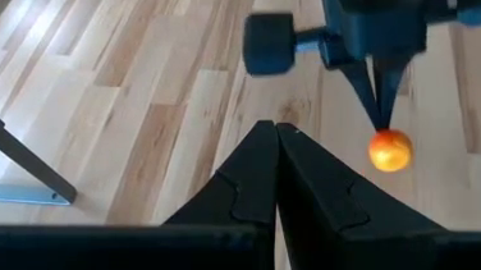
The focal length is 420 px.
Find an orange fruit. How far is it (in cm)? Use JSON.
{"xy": [389, 147], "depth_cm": 33.8}
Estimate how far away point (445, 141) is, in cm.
36.6
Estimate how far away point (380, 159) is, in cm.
34.2
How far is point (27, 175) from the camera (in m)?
0.428
